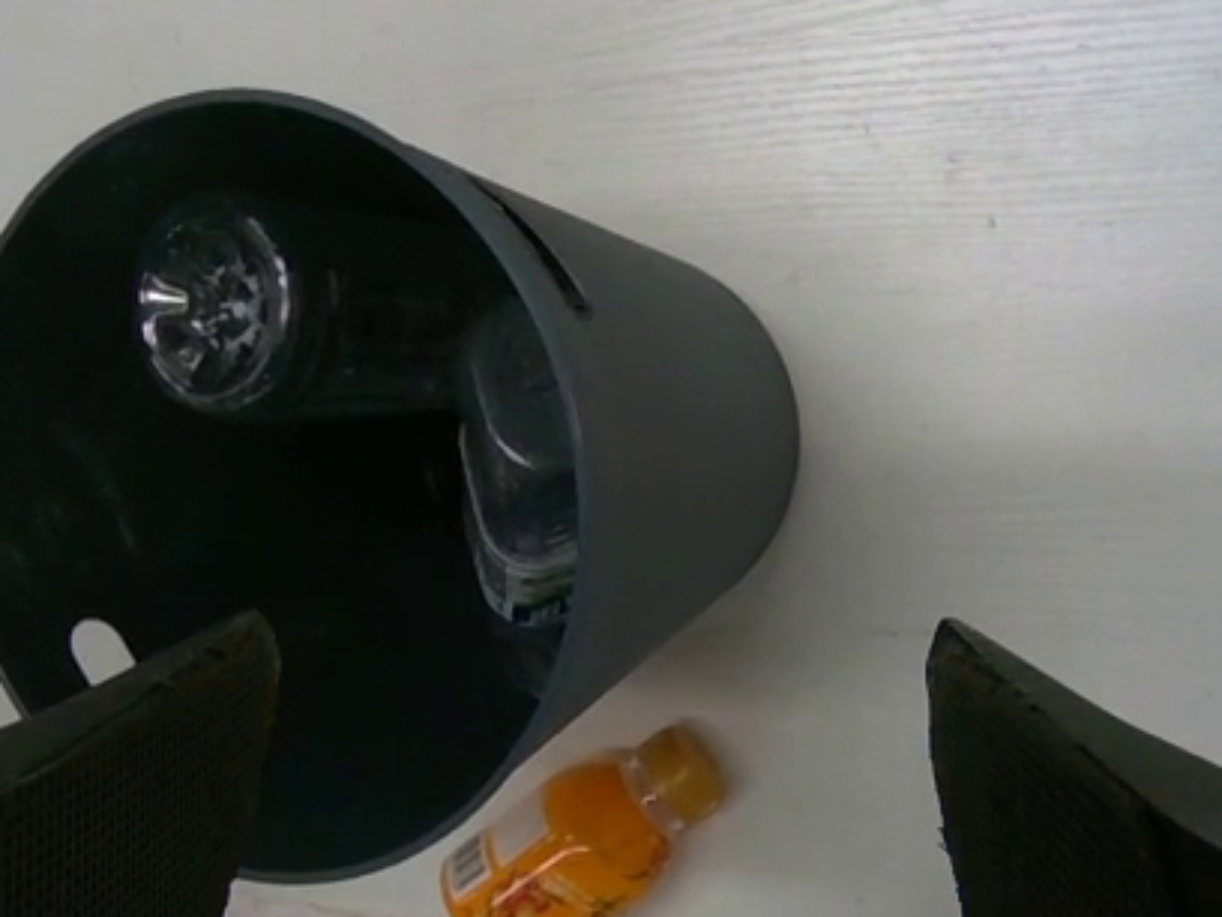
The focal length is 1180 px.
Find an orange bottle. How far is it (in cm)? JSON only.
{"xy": [576, 852], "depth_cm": 47.1}
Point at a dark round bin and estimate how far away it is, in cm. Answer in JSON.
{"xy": [118, 507], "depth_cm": 37.9}
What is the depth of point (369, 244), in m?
0.329
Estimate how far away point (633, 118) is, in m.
0.489
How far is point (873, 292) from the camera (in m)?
0.461
